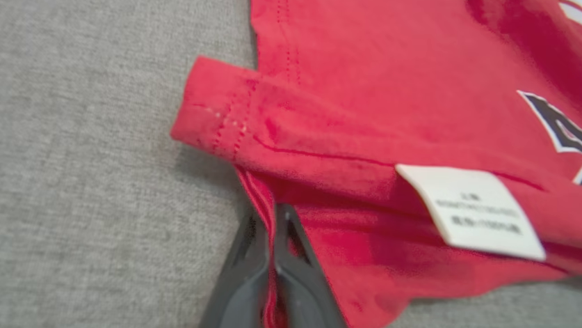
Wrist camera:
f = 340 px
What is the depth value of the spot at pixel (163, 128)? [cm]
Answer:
9.9 centimetres
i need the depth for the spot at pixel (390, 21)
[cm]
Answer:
18.4 centimetres
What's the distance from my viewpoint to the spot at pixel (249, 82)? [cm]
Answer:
9.9 centimetres
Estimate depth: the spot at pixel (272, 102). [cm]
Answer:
10.0 centimetres
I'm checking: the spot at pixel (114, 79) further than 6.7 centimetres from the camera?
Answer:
yes
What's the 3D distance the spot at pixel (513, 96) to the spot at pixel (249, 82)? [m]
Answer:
0.149 metres
